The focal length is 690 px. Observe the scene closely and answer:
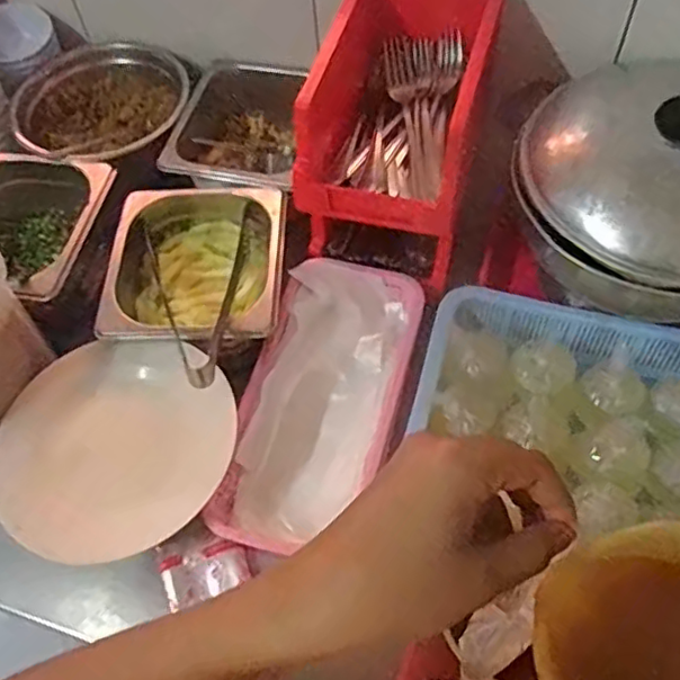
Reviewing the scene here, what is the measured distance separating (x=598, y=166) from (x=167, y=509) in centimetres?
42.4

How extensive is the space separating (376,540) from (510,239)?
1.555ft

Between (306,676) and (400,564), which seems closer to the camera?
(400,564)

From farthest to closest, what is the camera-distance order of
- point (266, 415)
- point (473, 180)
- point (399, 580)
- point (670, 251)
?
point (473, 180)
point (266, 415)
point (670, 251)
point (399, 580)

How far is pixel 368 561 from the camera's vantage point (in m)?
0.275

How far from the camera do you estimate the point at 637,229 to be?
514 mm

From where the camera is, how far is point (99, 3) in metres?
0.842

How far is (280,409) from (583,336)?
0.930ft

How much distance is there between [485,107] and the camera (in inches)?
25.83

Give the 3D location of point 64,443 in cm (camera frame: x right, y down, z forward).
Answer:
(-22.8, 8.5, 57.0)

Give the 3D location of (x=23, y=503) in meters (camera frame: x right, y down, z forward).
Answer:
(-0.248, 0.128, 0.539)

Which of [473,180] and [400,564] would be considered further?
[473,180]

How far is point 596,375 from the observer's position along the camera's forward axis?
58.3cm

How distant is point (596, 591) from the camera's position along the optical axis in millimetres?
310

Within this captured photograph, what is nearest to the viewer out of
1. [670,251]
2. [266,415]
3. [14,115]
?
[670,251]

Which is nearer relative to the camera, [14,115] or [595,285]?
[595,285]

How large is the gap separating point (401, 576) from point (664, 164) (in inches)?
15.69

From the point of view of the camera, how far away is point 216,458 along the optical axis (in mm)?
537

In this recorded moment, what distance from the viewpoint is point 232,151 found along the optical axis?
758mm

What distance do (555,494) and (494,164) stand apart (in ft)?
1.437

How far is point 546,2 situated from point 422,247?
38.4 cm

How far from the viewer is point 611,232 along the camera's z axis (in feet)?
1.720

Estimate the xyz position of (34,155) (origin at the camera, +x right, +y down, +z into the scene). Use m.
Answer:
(-0.315, -0.189, 0.707)
